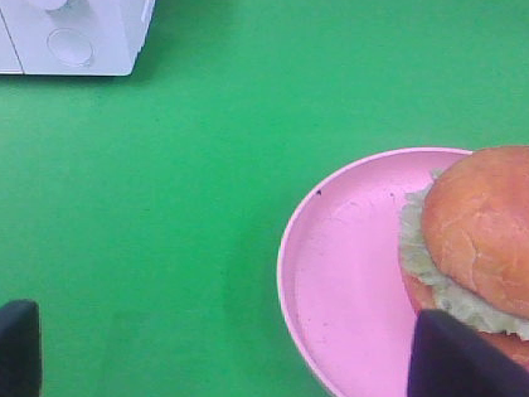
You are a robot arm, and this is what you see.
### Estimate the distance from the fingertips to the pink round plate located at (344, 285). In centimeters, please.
28.7 centimetres

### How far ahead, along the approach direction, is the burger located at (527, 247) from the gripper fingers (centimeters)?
16.9 centimetres

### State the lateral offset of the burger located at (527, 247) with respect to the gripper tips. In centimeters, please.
Right by 14.5 centimetres

